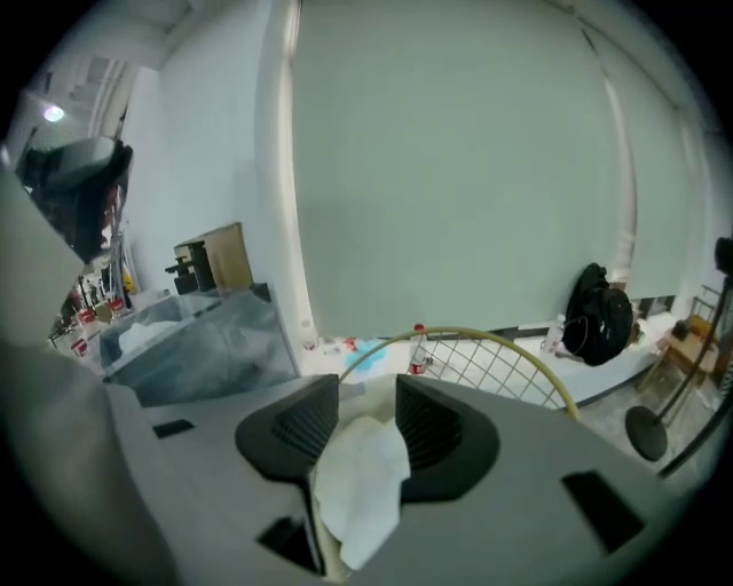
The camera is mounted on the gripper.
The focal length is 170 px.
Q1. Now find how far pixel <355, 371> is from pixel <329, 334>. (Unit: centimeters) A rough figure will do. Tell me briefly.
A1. I'd say 19 cm.

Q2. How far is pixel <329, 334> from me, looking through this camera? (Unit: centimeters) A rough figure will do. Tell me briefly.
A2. Pixel <329, 334> sits about 72 cm away.

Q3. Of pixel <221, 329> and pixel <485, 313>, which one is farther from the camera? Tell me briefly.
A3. The more distant is pixel <485, 313>.

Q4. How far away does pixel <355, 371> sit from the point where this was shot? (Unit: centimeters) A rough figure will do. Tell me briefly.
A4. The depth is 67 cm.

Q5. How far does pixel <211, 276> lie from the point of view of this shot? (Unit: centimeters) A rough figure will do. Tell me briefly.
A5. 48 cm.

